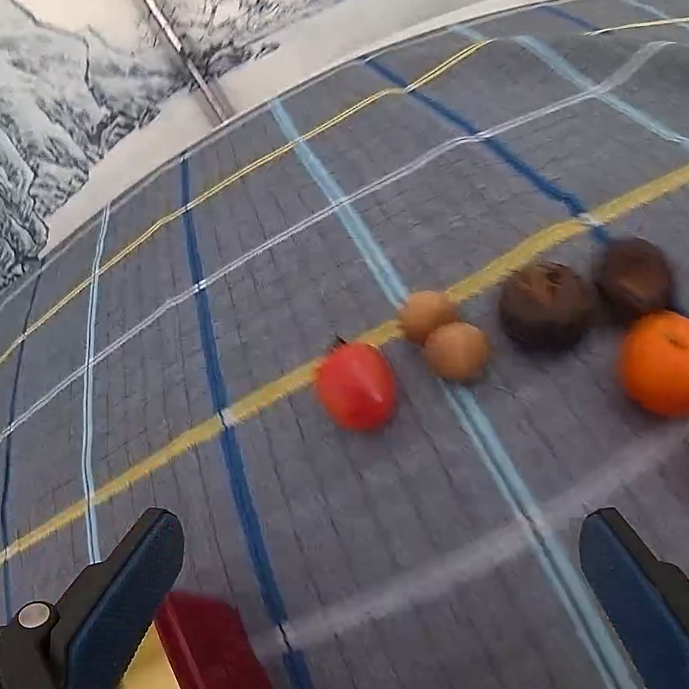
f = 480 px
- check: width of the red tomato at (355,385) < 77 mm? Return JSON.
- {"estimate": true}
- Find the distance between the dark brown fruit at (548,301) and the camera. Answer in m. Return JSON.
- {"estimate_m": 0.171}
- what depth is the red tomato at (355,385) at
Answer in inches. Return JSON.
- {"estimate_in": 7.1}
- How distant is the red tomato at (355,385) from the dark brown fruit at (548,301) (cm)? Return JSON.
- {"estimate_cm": 8.0}
